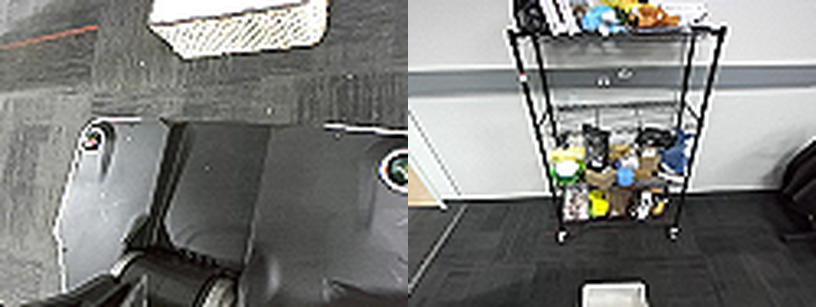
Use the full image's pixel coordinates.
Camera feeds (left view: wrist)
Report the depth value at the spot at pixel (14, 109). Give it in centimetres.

Depth: 118.3 cm.

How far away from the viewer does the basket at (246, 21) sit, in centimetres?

Maybe 63.3 cm.

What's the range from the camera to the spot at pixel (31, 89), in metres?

The camera is 1.150 m from the spot at pixel (31, 89).

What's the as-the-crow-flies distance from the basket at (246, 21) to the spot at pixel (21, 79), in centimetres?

The distance is about 104.3 cm.

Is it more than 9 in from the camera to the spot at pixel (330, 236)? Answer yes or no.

yes

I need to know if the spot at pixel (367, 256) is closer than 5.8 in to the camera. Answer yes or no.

no

